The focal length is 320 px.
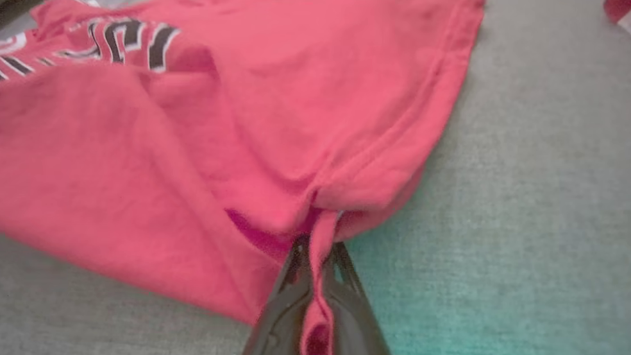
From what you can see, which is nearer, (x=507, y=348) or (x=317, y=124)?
(x=507, y=348)

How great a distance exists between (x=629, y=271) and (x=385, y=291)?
7.6 cm

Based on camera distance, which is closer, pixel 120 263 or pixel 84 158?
pixel 120 263

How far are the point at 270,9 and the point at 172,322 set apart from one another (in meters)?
0.21

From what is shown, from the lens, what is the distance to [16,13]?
6.604 ft

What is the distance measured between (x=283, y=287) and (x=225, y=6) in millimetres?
261

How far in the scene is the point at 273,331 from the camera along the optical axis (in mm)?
67

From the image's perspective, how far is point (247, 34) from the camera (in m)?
0.20

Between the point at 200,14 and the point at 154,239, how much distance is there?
0.21 meters

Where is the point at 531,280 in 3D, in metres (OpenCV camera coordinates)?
(0.067, 0.032, 0.094)

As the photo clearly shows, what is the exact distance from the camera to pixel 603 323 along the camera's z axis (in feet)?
0.28

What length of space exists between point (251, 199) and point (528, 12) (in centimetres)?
21.7

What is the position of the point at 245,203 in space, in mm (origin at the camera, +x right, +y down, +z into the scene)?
(-24, 9, 110)

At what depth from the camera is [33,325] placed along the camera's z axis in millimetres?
106

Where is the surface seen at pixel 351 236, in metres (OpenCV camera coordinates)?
(0.012, 0.019, 0.102)

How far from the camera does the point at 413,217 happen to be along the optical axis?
0.11 m

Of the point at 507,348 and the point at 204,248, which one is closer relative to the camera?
the point at 507,348

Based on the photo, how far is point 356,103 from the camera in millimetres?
139

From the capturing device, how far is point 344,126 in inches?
5.00

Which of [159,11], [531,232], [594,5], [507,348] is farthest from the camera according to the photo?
[159,11]

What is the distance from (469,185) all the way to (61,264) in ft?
0.53

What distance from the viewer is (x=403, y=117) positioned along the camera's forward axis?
0.431ft

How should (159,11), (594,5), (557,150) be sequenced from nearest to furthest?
(557,150) → (594,5) → (159,11)
